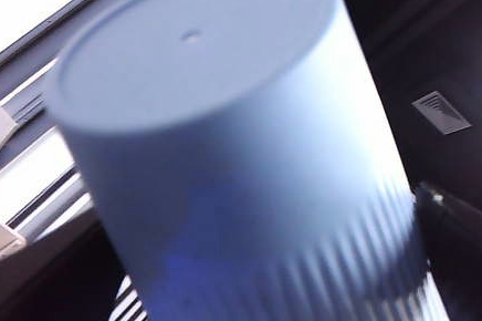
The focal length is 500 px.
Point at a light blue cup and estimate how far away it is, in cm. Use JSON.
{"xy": [217, 111], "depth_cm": 8.0}
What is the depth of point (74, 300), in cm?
10.0
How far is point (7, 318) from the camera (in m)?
0.079
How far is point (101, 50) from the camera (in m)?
0.097
